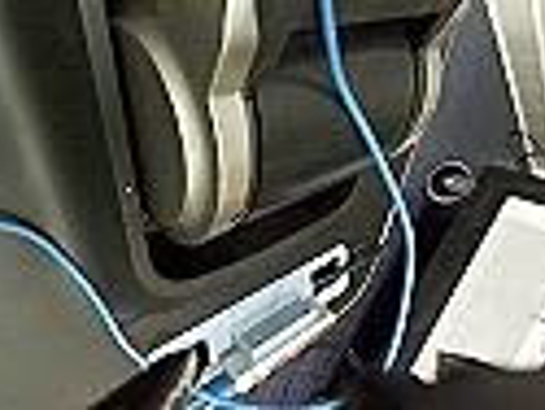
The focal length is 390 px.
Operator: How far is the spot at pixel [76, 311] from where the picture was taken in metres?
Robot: 0.216
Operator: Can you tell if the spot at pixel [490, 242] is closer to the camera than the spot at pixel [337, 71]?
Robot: no
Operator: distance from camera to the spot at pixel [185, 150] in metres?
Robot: 0.156
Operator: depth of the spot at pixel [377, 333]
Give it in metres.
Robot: 1.289
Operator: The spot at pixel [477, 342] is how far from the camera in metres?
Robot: 0.955
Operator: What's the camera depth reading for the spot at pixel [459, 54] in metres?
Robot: 1.115
